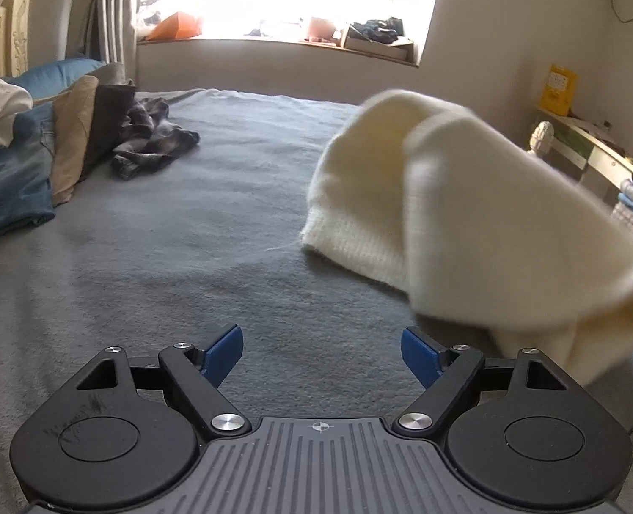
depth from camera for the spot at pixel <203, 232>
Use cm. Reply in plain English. Roughly 29.9cm from the viewpoint.
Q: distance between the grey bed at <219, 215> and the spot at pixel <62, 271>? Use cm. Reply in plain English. It's about 17.7cm.
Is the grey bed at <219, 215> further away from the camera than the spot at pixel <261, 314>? yep
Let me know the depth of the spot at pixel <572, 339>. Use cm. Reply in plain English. I'd estimate 16.0cm.
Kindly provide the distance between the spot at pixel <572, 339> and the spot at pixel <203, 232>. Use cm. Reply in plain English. That's roughly 32.9cm.
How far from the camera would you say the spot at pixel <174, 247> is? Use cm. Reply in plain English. Maybe 27.7cm.
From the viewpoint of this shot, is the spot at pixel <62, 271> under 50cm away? yep
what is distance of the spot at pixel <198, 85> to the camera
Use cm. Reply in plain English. Somewhere near 132.8cm.
